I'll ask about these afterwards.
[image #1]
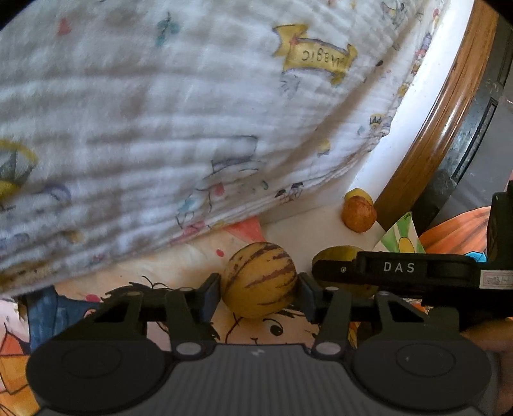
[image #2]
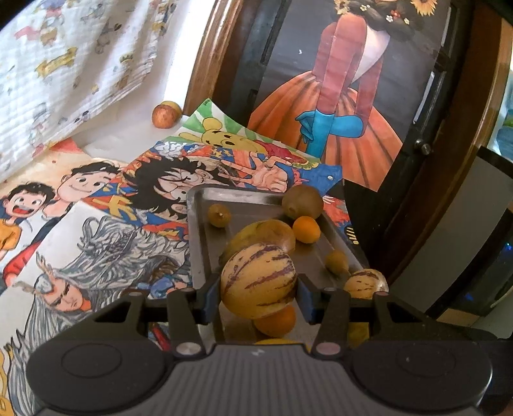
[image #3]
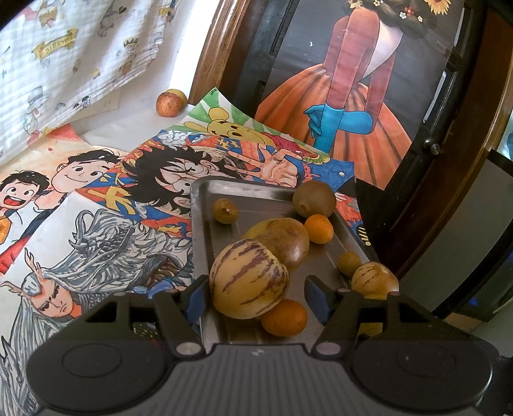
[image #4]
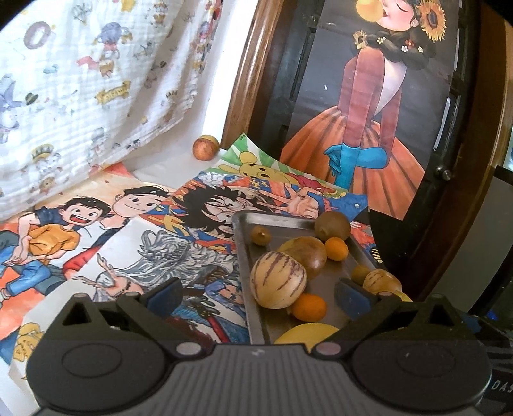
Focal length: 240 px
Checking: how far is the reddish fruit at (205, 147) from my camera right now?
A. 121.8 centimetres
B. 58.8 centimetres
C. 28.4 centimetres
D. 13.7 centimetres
B
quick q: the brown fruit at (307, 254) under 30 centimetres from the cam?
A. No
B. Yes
B
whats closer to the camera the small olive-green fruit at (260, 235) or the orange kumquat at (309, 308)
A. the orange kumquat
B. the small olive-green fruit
A
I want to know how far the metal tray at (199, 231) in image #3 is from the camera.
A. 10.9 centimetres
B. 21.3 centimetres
B
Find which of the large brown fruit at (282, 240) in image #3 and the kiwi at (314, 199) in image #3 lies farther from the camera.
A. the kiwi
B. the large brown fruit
A
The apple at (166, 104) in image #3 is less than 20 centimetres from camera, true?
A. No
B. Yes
A
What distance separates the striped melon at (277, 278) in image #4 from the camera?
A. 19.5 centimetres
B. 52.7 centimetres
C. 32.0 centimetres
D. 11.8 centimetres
A
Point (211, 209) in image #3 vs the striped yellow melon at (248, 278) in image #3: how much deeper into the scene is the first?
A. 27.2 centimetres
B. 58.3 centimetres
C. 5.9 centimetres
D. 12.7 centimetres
D
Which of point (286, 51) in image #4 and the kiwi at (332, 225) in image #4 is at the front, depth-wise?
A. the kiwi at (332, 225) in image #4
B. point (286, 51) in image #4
A
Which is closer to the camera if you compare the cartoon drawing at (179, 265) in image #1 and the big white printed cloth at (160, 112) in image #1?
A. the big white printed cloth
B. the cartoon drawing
A
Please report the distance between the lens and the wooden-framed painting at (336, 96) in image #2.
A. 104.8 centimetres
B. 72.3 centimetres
B
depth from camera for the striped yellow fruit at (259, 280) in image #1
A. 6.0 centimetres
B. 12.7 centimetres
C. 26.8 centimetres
B
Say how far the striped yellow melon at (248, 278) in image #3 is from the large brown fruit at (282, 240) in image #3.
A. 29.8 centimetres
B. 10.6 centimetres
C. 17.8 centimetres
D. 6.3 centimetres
D
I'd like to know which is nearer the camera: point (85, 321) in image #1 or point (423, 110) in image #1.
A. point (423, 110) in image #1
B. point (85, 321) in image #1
B
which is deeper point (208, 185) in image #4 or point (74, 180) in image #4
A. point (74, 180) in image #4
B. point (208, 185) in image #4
B
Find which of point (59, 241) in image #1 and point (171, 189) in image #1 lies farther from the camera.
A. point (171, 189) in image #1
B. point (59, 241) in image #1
A
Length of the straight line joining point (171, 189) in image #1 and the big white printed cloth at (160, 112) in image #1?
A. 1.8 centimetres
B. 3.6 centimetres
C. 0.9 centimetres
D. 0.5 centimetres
B
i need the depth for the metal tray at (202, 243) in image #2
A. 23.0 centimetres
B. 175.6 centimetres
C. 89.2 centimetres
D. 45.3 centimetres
A
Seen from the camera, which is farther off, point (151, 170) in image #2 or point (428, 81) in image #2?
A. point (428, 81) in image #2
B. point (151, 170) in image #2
A
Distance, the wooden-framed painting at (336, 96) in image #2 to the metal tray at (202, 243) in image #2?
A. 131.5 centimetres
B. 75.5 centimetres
B
